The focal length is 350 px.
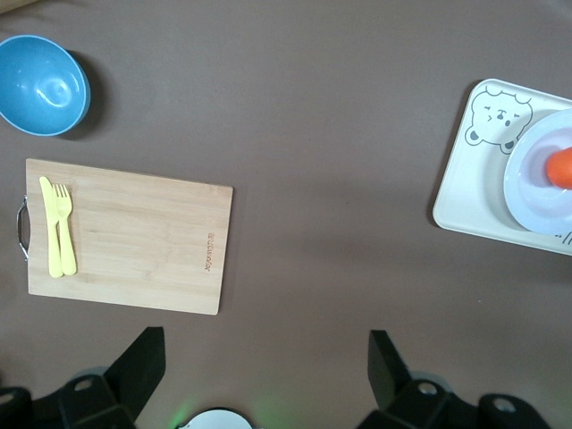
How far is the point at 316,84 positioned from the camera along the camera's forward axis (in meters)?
0.565

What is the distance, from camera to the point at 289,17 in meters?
0.537

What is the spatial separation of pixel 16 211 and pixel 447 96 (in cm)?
75.2

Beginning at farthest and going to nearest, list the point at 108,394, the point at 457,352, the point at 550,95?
1. the point at 457,352
2. the point at 550,95
3. the point at 108,394

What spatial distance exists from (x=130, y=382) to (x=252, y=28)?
21.56 inches

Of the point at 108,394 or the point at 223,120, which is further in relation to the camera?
the point at 223,120

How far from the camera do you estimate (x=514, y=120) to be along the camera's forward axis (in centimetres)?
60.2

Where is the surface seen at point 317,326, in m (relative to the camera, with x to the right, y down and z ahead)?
(0.056, 0.210, 0.670)

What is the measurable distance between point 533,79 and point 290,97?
16.58 inches

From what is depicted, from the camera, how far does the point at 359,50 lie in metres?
0.557

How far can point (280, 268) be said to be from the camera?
0.636 metres

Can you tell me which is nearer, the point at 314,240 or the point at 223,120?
the point at 223,120

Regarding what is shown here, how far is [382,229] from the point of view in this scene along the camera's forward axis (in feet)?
2.078

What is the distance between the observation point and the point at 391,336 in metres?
0.688

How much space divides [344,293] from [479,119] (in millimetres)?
392

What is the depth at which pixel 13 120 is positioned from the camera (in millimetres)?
505

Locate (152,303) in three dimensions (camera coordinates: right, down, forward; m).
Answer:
(-0.246, 0.154, 0.623)

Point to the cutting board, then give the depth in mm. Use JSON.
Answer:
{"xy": [135, 238], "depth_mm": 590}
